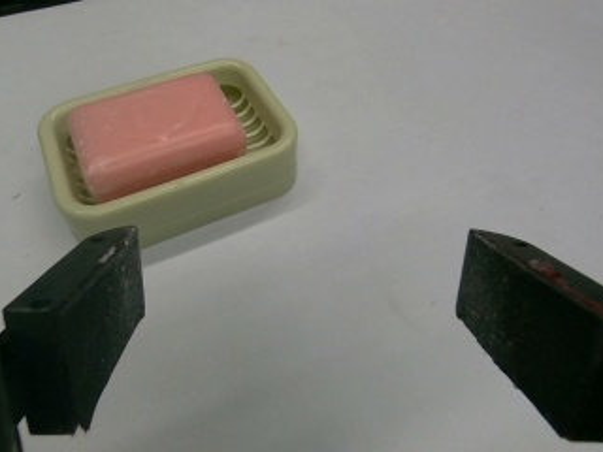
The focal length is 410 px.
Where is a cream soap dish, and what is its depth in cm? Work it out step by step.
Location: (279, 149)
Opposite edges: (50, 191), (290, 118)
Apparent size = √((290 − 50)² + (191 − 118)²) = 251 px
Actual size ≈ 12.0 cm
Depth = focal length × actual size / apparent size = 410 × 12.0 / 251 = 19.6 cm
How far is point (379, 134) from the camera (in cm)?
25.1
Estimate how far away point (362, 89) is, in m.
0.274
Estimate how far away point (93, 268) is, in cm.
7.5
